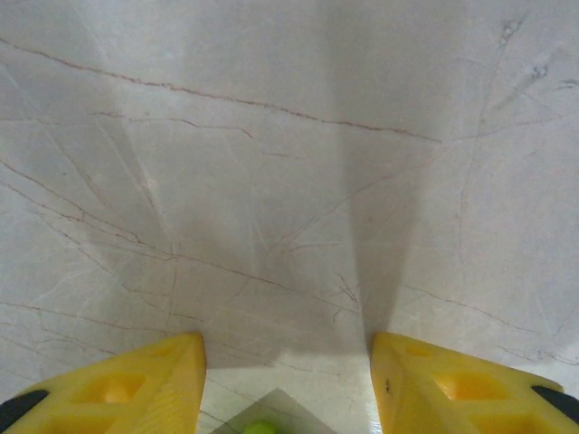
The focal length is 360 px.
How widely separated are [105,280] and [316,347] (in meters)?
0.055

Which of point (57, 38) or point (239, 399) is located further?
point (239, 399)

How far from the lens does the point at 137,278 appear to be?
0.084 metres

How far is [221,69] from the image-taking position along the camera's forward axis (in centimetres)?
6.6

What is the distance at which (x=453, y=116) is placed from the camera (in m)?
0.069

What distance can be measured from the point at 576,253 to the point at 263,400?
0.087 meters

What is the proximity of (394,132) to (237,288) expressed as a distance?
0.050 meters

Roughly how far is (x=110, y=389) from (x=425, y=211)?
75mm

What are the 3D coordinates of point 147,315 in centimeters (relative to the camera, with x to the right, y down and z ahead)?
(-3.4, 2.4, 8.8)

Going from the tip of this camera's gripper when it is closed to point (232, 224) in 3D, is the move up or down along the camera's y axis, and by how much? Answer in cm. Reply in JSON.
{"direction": "up", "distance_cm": 3.4}

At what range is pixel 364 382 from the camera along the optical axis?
0.097m

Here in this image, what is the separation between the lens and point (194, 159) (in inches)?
2.85

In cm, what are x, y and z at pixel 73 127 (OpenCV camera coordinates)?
(-4.2, -1.8, 7.0)

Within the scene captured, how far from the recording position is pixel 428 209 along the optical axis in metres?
0.077

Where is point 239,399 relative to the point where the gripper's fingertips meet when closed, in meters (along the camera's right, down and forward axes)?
(-0.013, 0.016, 0.006)

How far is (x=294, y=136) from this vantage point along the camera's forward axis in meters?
0.071

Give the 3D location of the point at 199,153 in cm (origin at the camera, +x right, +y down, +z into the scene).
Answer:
(-1.7, -1.3, 7.2)

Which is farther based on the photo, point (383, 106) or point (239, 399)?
point (239, 399)

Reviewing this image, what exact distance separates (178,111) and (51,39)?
25 millimetres

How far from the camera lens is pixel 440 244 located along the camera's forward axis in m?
0.080

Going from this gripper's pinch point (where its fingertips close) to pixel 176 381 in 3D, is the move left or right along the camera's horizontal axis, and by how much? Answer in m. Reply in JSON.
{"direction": "left", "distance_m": 0.023}

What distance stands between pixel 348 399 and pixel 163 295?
59mm

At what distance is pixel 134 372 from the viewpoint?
0.229ft

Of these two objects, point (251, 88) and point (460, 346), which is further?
point (460, 346)

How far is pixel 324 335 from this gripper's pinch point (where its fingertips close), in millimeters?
11
